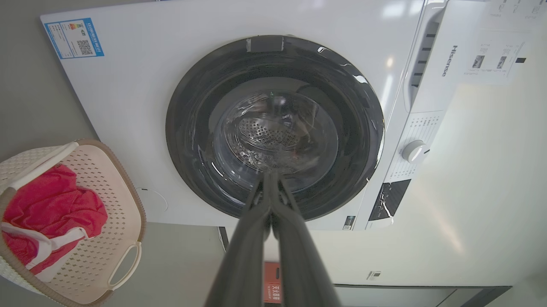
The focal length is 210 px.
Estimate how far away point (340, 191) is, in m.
0.57
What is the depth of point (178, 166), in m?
0.54
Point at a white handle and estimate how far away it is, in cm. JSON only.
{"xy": [113, 287], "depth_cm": 43.7}
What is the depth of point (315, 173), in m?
0.59
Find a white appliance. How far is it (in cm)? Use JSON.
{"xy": [130, 47], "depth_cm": 42.4}
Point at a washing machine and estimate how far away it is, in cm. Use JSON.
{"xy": [232, 88], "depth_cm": 45.0}
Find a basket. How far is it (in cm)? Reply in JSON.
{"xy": [80, 287], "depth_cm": 41.6}
